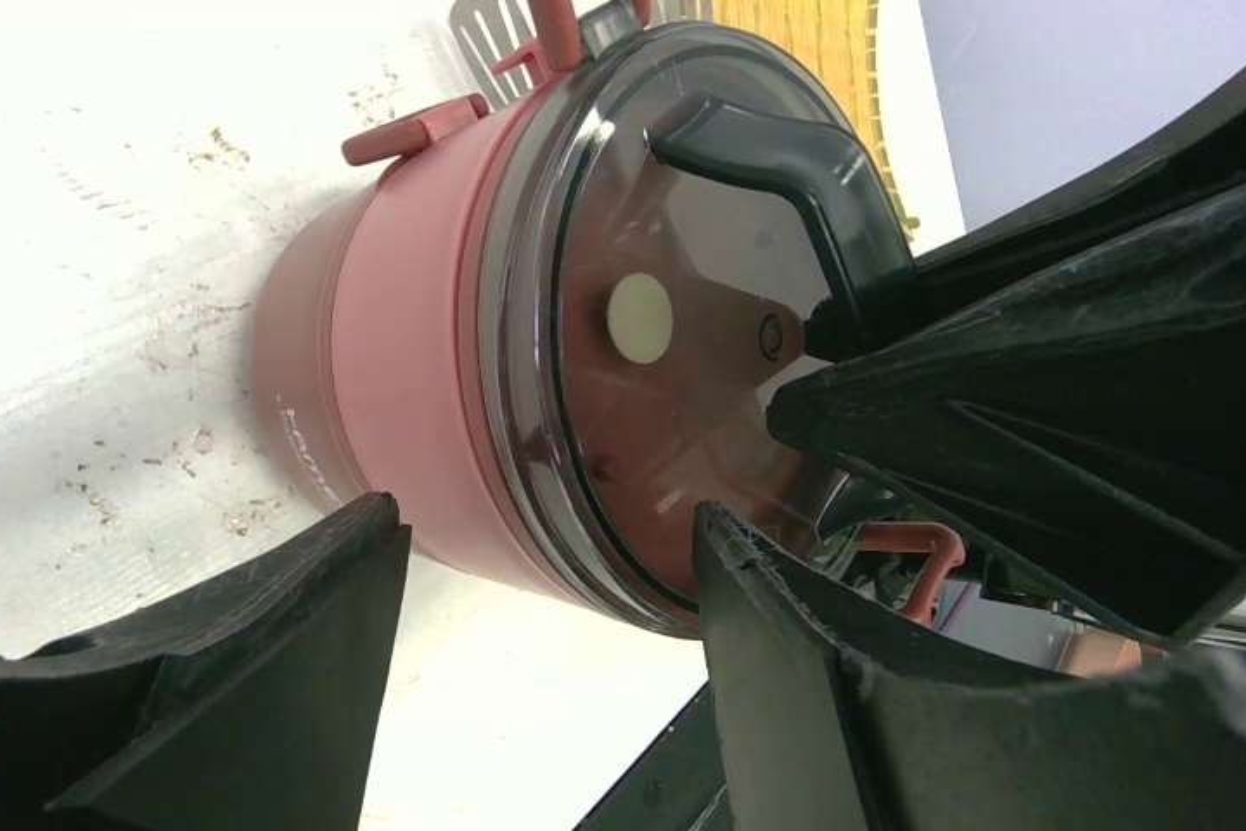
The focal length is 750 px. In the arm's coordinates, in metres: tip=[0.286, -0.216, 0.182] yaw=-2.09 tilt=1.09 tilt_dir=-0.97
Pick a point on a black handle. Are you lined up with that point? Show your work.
Black handle: pixel (796, 160)
Where the gripper would land if it went straight down: (544, 509)
Gap right in the image ≈ 0.025 m
Gap up in the image ≈ 0.065 m
Image right, in the arm's axes = (cos(yaw), sin(yaw)) = (cos(-2.09), sin(-2.09)) = (-0.496, -0.868)
Image up, in the arm's axes = (-sin(yaw), cos(yaw)) = (0.868, -0.496)
Move = gap right × image right + gap up × image up = 0.025 × (-0.496, -0.868) + 0.065 × (0.868, -0.496) = (0.044, -0.054) m
Goal = tip + move = (0.286, -0.216) + (0.044, -0.054) = (0.330, -0.270) m
Length of the move = √(0.044² + (-0.054)²) = 0.070 m
Lined up (within 0.02 m)? 0.070 ≥ 0.02, so no
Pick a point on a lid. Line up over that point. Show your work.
Lid: pixel (653, 276)
Where the gripper would land if it went straight down: (544, 509)
Gap right in the image ≈ 0.020 m
Gap up in the image ≈ 0.048 m
Image right, in the arm's axes = (cos(yaw), sin(yaw)) = (cos(-2.09), sin(-2.09)) = (-0.496, -0.868)
Image up, in the arm's axes = (-sin(yaw), cos(yaw)) = (0.868, -0.496)
Move = gap right × image right + gap up × image up = 0.020 × (-0.496, -0.868) + 0.048 × (0.868, -0.496) = (0.032, -0.041) m
Goal = tip + move = (0.286, -0.216) + (0.032, -0.041) = (0.318, -0.257) m
Length of the move = √(0.032² + (-0.041)²) = 0.052 m
Lined up already (within 0.02 m)? 0.052 ≥ 0.02, so no
